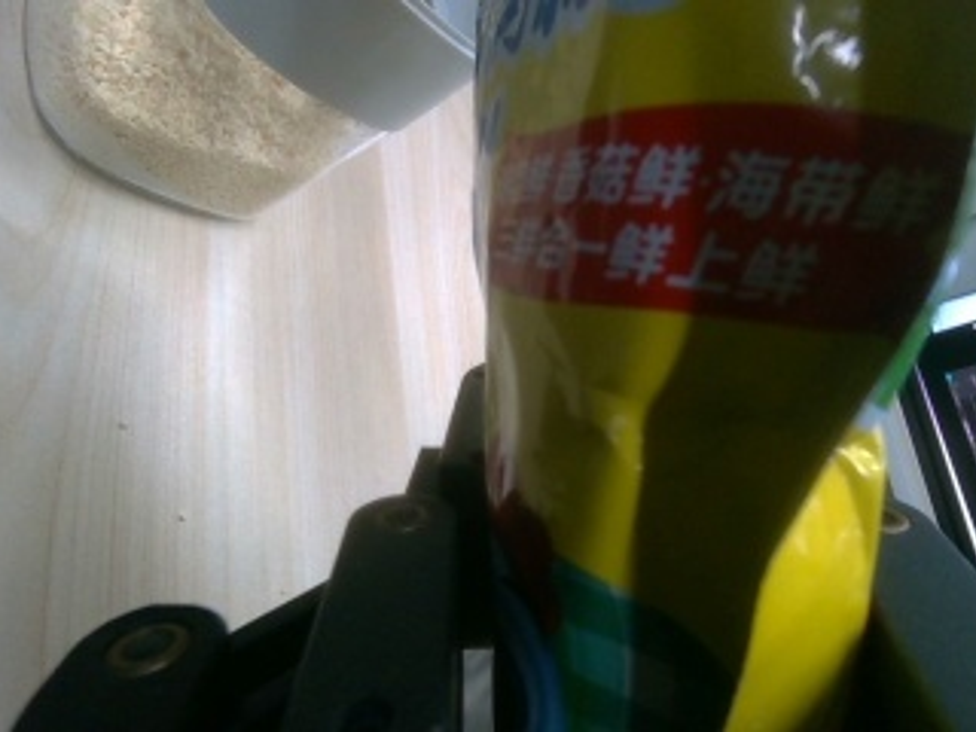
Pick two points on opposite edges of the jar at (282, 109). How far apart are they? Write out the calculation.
Actual size ~ 9.7 cm
Endpoints: (38, 109), (425, 109)
Size in the image = 425 - 38 = 387 px
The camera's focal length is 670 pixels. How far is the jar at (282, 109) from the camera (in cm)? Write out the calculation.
Distance from the camera = focal length * actual size / size in the image = 670 * 9.7 / 387 = 16.8 cm
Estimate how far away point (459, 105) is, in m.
0.36
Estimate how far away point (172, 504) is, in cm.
17.2
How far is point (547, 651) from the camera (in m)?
0.06
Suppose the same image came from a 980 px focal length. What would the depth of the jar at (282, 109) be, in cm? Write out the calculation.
Distance from the camera = focal length * actual size / size in the image = 980 * 9.7 / 387 = 24.6 cm
